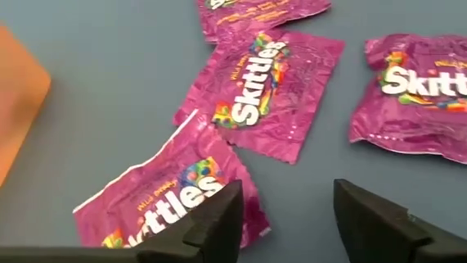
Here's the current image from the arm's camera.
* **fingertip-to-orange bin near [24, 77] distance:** 18.1 cm
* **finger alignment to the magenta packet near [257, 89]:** left by 1.4 cm, up by 3.7 cm
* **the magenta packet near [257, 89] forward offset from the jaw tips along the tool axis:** 4.6 cm
